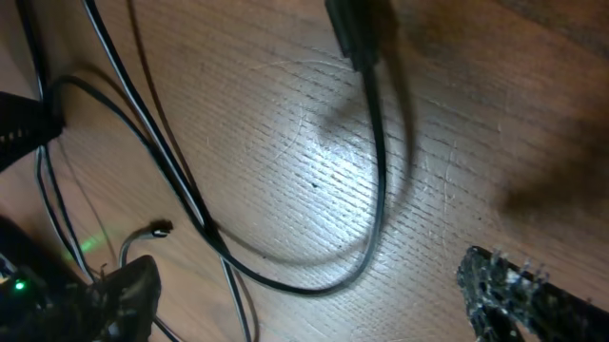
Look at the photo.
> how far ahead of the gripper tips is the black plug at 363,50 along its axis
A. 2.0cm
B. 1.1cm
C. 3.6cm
C.
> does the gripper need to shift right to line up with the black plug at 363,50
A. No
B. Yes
B.
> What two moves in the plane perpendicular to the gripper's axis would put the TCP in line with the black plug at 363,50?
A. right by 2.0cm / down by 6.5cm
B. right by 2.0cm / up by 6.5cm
B.
